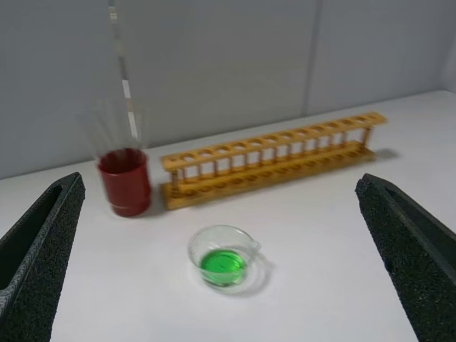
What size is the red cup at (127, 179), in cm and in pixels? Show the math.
Physical size ≈ 10.8 cm
Opposite edges: (118, 149), (138, 214)
Apparent size = √((138 - 118)² + (214 - 149)²) = 68 px
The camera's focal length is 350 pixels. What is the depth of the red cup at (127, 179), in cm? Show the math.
Depth = focal length × physical size / apparent size = 350 × 10.8 / 68 = 55.6 cm
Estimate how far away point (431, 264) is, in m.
0.083
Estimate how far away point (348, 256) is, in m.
0.479
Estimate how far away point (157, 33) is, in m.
0.629
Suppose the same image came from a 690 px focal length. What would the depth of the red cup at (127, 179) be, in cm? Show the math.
Depth = focal length × physical size / apparent size = 690 × 10.8 / 68 = 109.6 cm
